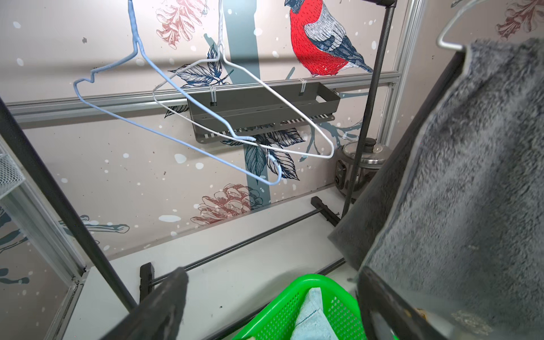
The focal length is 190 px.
Q: How far ahead of your fingertips is the dark grey towel @ 458,249, counting only the way the gripper faces? A rough figure will do. Write numbers in words.
A: Ten centimetres.
Q: Is the dark grey towel @ 458,249 on the left or right of the gripper as seen in the photo?
A: Right.
